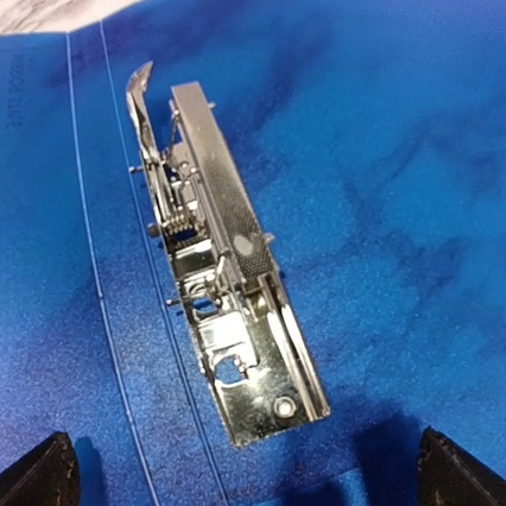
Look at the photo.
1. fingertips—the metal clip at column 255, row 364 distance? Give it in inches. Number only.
1.1
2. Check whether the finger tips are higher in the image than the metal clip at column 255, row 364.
no
